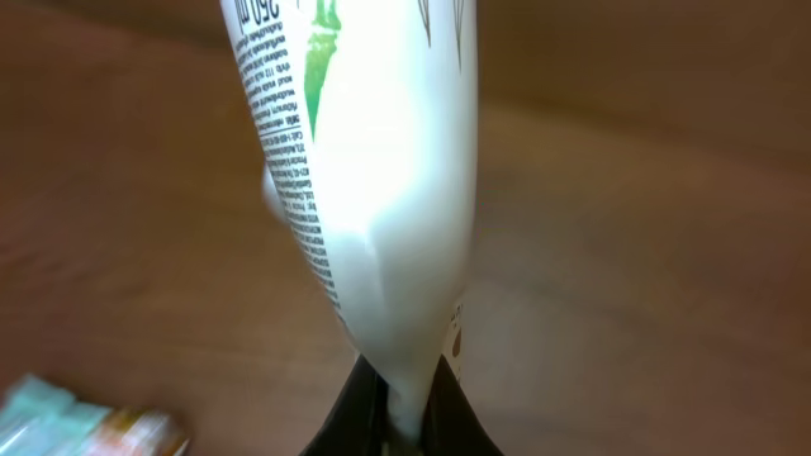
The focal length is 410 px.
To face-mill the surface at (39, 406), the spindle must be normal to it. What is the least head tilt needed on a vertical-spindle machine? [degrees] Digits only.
43
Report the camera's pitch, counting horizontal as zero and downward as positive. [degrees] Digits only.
72
